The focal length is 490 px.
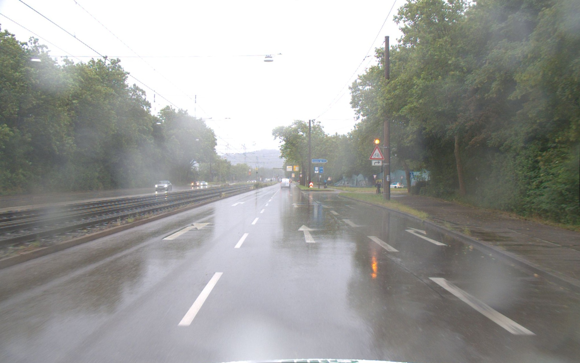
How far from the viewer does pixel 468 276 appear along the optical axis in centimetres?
834

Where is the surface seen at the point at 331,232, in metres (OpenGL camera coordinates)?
(5.84, -8.15, -77.06)

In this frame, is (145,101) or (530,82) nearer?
(530,82)

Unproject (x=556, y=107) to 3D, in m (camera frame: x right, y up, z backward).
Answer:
(9.42, 2.43, -17.55)

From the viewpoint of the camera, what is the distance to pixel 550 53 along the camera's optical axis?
612 inches

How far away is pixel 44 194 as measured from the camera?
2059 inches

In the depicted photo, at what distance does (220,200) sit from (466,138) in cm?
1712

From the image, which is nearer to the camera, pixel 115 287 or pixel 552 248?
pixel 115 287

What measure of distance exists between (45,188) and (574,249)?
174ft

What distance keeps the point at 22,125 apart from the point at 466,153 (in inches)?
1716

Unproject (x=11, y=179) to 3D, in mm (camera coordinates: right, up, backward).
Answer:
(-26902, -48, -46336)

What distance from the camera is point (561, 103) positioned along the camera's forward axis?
17.3 m

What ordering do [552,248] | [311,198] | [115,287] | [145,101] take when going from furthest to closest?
[311,198] > [145,101] > [552,248] > [115,287]

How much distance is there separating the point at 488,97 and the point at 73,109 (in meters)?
49.8

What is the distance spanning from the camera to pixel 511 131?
22.1 metres

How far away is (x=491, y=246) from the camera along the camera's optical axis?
38.1 ft

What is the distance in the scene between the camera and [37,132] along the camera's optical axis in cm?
4963

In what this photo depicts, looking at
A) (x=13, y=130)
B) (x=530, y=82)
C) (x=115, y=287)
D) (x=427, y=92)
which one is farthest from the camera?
(x=13, y=130)

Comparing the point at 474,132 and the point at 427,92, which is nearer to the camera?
the point at 474,132

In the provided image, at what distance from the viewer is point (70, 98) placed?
169 ft

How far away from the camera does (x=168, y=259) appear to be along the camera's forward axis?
31.7 ft

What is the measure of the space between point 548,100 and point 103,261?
1587 centimetres

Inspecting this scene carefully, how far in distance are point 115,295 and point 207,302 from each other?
1.30 metres
